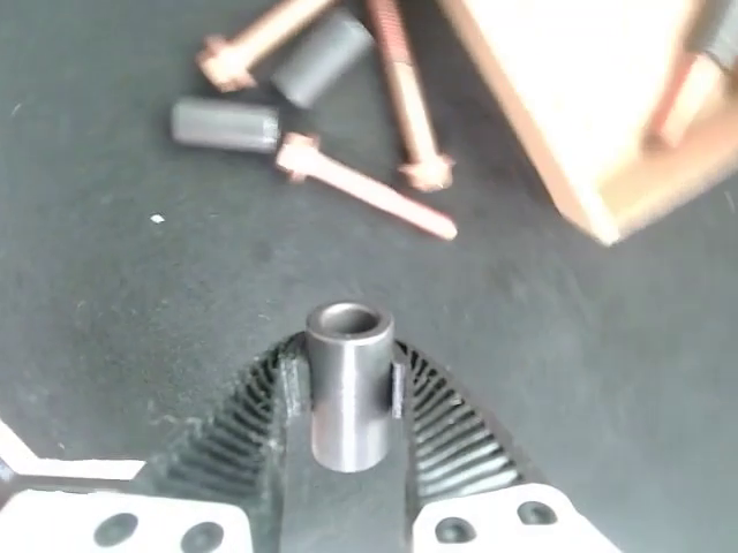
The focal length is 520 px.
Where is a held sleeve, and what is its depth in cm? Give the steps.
Position in the image: (348, 398)
Opposite edges: (349, 301), (360, 470)
Apparent size = sqrt((360 - 349)^2 + (470 - 301)^2) = 169 px
Physical size: about 4.0 cm
Depth = focal length * physical size / apparent size = 520 * 4.0 / 169 = 12.3 cm
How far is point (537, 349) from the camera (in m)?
0.256
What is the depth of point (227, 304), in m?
0.234
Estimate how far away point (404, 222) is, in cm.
22.9
